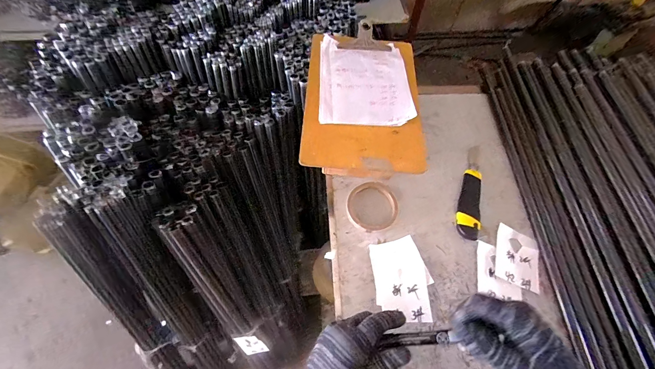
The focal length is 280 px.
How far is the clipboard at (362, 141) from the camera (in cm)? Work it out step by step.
Opposite edges: (393, 41), (393, 174)
Physical size ≈ 22.9 cm
Apparent size = 174 − 41 = 133 px
Depth = focal length × physical size / apparent size = 280 × 22.9 / 133 = 48.2 cm
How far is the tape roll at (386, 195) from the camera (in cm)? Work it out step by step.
Opposite edges: (345, 206), (398, 206)
Physical size ≈ 9.5 cm
Apparent size = 398 − 345 = 53 px
Depth = focal length × physical size / apparent size = 280 × 9.5 / 53 = 50.2 cm
